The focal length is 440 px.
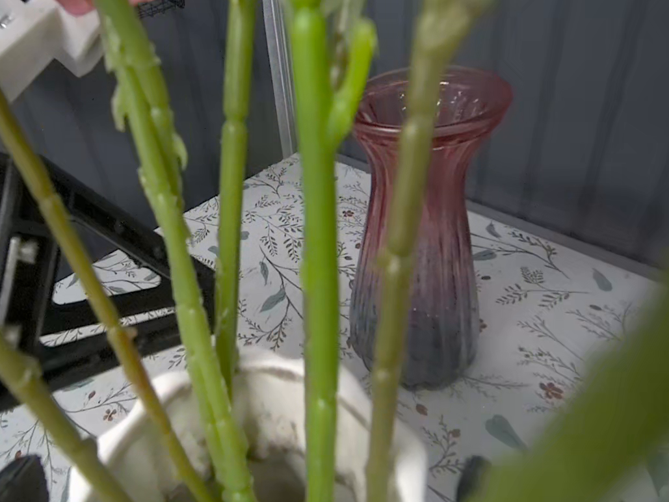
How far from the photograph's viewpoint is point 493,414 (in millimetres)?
364

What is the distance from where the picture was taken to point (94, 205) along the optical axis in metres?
0.11

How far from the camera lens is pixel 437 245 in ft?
1.01

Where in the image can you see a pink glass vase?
(426,257)

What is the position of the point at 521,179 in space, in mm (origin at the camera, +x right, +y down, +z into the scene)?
(209, -80, 558)

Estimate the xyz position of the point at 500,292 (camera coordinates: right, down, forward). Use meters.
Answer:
(0.152, 0.036, 0.458)

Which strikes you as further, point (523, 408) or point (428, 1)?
point (523, 408)

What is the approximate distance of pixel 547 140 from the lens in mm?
517

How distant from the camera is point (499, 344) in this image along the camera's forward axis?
0.41m

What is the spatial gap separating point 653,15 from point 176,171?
0.47 metres

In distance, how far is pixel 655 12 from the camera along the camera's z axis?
40.6 centimetres

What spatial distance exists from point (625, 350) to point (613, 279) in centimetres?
44.6

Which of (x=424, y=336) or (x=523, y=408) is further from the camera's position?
(x=523, y=408)

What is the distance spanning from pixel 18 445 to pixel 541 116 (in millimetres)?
592

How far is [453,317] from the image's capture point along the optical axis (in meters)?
0.34

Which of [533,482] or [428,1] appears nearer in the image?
[428,1]

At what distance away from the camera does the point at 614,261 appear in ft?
1.59
